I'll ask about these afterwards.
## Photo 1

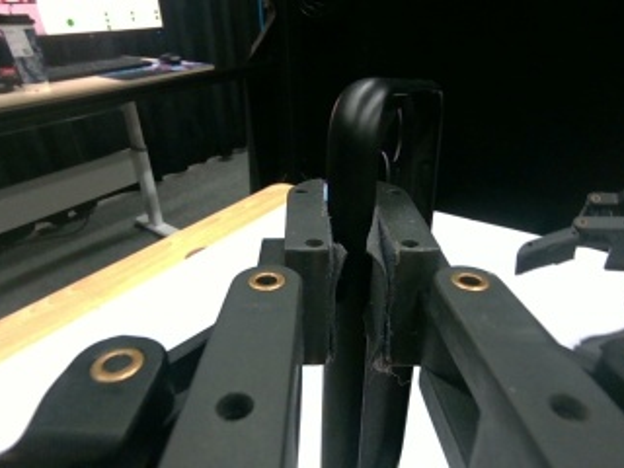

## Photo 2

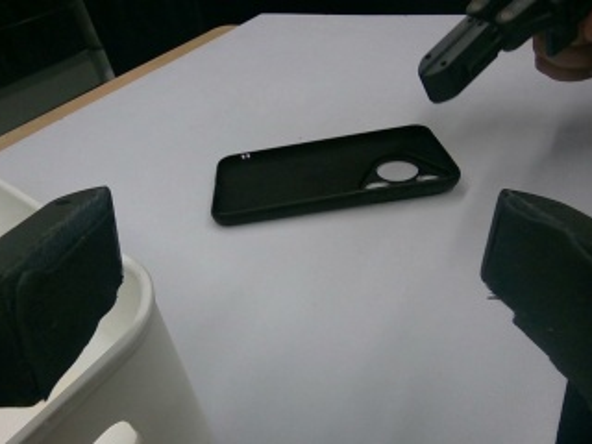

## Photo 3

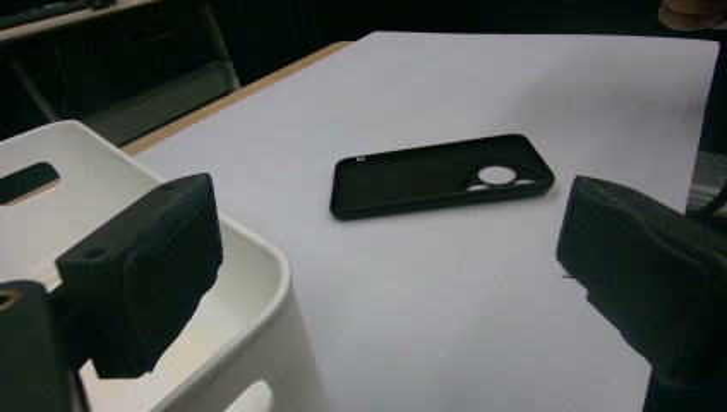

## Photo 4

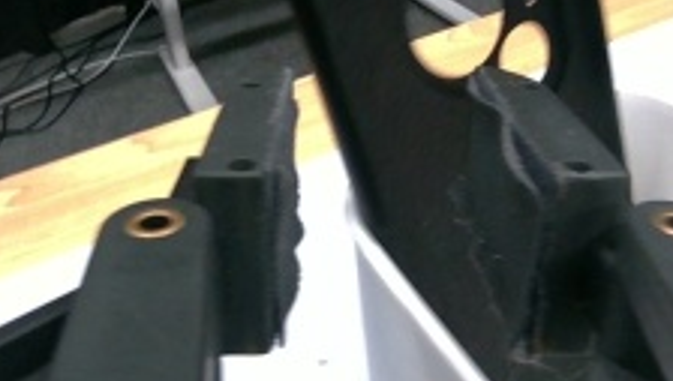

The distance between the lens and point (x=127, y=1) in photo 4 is 1.893 m.
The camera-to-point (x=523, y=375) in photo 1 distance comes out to 0.055 m.
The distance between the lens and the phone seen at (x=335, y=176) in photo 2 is 0.300 m.
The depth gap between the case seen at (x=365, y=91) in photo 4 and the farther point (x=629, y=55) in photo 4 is 0.235 m.
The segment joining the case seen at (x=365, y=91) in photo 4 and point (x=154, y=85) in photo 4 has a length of 1.621 m.
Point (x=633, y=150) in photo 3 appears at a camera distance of 0.304 m.
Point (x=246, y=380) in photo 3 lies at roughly 0.113 m from the camera.
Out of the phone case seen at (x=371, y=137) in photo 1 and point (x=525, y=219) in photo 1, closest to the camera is the phone case seen at (x=371, y=137) in photo 1.
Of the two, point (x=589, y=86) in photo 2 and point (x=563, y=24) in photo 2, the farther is point (x=589, y=86) in photo 2.
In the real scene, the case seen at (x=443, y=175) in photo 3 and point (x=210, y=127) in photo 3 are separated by 0.313 m, point to point.
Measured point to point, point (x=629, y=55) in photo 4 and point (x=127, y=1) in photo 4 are 1.778 m apart.
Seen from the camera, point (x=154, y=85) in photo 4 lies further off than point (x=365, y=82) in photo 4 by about 1.530 m.
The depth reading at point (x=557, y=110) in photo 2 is 0.341 m.
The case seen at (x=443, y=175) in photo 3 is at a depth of 0.311 m.
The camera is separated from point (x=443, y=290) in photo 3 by 0.224 m.
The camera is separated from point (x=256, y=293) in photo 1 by 0.074 m.
